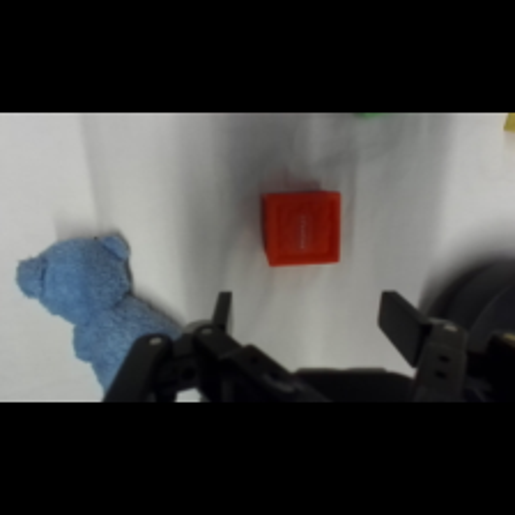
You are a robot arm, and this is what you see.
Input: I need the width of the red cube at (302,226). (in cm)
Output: Something like 5.8 cm.
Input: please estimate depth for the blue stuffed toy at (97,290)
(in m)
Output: Estimated at 0.226 m.
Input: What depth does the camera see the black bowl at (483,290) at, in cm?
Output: The depth is 22.9 cm.
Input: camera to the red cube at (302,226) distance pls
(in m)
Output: The red cube at (302,226) sits about 0.208 m away.
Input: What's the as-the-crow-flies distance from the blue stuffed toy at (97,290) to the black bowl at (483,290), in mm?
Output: Just about 316 mm.
